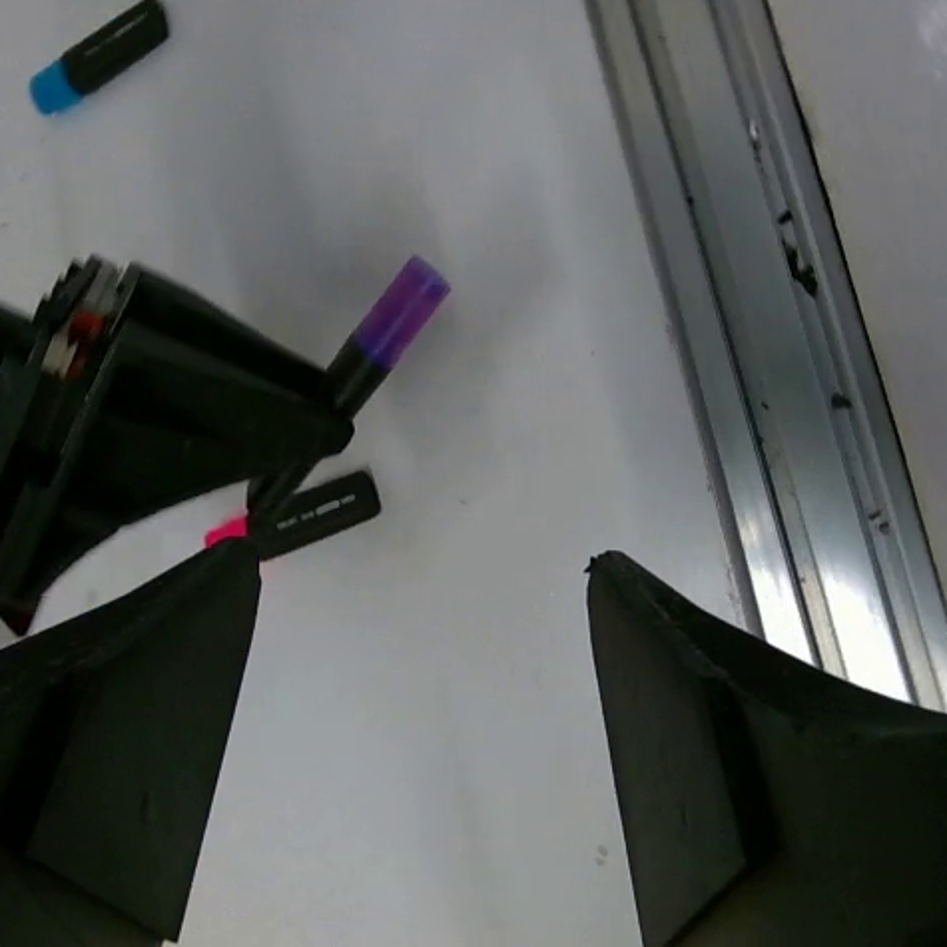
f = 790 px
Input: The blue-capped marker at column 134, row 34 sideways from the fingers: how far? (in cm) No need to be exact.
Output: left 17 cm
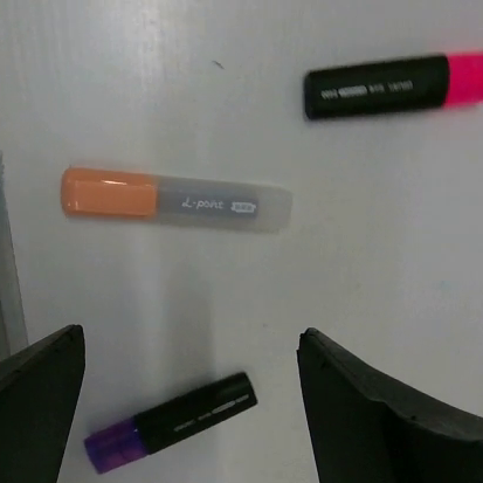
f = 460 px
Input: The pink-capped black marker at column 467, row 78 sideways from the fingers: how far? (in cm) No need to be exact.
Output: right 14 cm
